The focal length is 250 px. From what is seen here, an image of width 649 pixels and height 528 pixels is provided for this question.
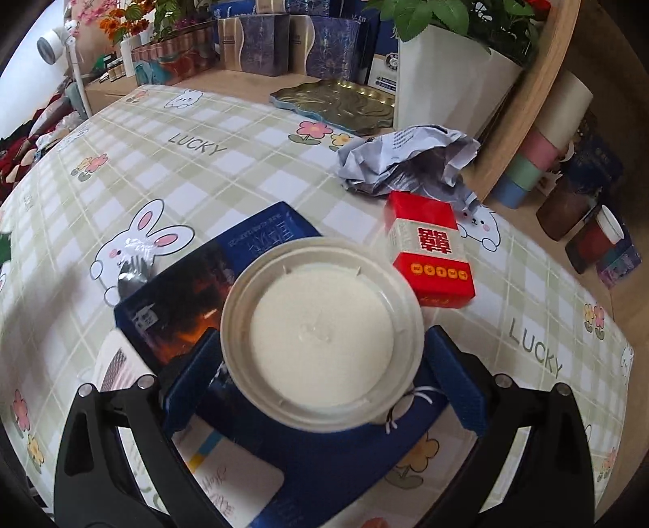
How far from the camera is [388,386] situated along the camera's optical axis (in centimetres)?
9.6

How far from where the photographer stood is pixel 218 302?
0.394 ft

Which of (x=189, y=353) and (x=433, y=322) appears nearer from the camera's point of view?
(x=189, y=353)

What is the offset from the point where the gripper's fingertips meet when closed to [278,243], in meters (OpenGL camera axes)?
(-0.027, 0.046, -0.007)

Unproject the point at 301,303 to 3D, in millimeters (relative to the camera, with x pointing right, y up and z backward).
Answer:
(-11, -21, -118)

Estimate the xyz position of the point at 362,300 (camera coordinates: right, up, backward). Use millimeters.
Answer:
(18, -20, -119)

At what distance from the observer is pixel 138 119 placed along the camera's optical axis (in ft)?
0.898

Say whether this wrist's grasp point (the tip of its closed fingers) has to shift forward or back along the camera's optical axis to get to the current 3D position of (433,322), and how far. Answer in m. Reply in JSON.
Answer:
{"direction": "forward", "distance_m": 0.027}

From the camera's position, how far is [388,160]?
0.195 m

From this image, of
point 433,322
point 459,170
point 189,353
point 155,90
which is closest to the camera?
point 189,353

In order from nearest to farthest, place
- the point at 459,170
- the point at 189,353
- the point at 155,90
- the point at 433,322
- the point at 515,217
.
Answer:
the point at 189,353, the point at 433,322, the point at 459,170, the point at 515,217, the point at 155,90

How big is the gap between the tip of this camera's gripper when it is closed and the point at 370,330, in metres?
0.027

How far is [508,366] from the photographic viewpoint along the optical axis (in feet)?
0.466

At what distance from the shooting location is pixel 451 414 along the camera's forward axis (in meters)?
0.123

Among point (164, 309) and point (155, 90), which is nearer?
point (164, 309)

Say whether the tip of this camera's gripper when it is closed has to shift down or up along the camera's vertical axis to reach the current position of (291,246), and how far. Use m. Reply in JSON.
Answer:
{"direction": "up", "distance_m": 0.043}

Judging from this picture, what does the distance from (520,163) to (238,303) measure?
354 millimetres

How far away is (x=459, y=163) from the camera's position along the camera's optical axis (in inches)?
6.86

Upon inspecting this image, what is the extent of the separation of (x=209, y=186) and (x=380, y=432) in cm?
21.9

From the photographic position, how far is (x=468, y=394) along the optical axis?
66mm

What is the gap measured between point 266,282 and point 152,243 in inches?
4.59

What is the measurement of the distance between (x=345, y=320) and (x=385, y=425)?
0.173 feet

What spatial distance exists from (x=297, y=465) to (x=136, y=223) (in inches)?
8.37

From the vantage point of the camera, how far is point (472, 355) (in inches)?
3.17

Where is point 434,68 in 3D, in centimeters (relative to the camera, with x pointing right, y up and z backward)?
(12.3, 21.7, -20.1)

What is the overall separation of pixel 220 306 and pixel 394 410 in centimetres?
9.8

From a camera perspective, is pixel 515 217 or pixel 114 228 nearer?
pixel 114 228
